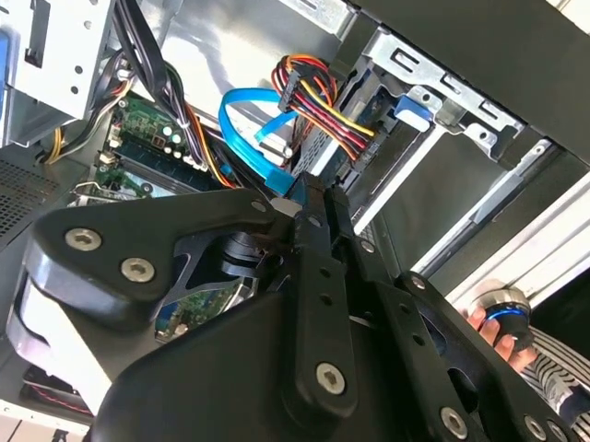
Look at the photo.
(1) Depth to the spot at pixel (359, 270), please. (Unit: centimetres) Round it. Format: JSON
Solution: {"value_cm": 12}
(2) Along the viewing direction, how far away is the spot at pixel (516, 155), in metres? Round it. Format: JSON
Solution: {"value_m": 0.17}
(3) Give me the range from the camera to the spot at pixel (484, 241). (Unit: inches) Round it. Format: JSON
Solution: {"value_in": 8}
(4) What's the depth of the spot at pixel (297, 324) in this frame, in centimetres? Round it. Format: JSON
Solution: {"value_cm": 7}
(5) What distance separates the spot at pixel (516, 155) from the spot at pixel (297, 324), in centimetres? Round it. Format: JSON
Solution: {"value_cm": 15}
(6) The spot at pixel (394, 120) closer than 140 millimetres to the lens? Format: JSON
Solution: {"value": false}
